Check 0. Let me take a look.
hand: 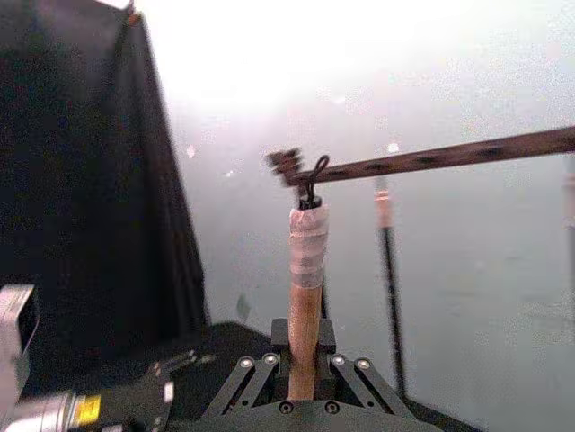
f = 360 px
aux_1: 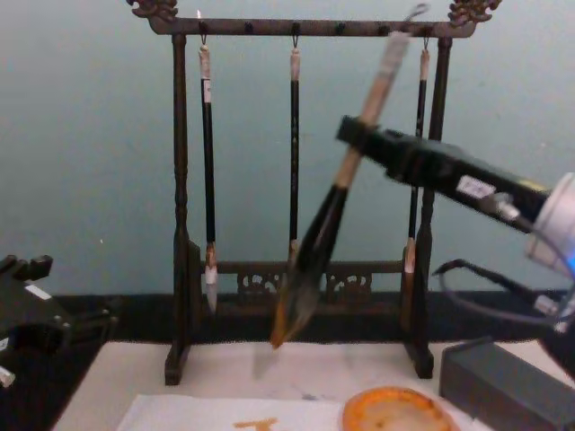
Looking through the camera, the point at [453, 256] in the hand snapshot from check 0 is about 42.3 centimeters away.
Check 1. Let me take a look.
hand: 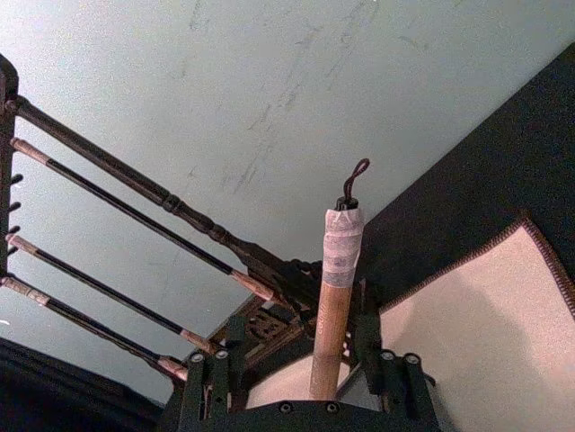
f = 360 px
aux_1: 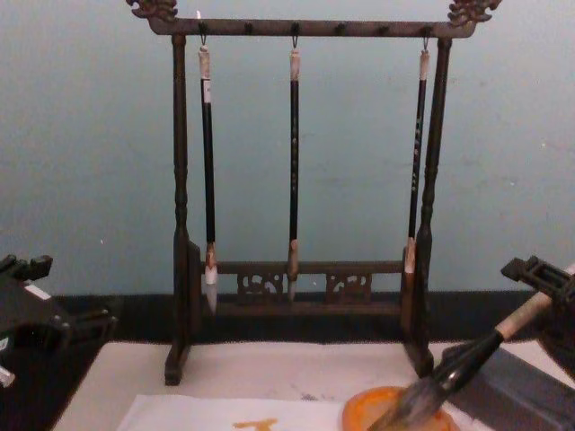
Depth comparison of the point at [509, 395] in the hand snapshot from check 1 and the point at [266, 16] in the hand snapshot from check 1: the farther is the point at [266, 16] in the hand snapshot from check 1.
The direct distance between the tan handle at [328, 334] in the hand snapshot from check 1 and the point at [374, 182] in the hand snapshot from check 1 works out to 28.0 centimeters.
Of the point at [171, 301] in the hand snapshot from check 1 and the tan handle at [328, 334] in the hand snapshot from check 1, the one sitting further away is the point at [171, 301] in the hand snapshot from check 1.
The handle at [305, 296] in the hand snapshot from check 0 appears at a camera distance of 12.9 centimeters.
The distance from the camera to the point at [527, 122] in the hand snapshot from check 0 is 34.0 centimeters.
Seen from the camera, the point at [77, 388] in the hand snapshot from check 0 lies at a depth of 71.4 centimeters.
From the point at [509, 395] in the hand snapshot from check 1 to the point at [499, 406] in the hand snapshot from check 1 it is 0.7 centimeters.
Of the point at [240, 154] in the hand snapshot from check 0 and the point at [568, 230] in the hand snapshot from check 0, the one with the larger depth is the point at [240, 154] in the hand snapshot from check 0.
